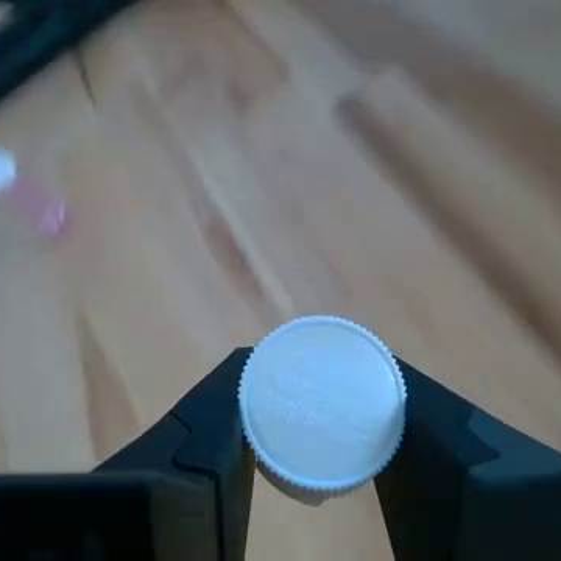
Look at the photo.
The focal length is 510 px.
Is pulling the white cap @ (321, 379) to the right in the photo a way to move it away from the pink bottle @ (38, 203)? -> yes
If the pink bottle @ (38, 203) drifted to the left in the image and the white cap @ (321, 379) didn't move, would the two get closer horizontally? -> no
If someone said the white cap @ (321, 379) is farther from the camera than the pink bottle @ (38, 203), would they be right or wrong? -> wrong
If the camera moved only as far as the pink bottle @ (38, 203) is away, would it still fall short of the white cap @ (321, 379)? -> no
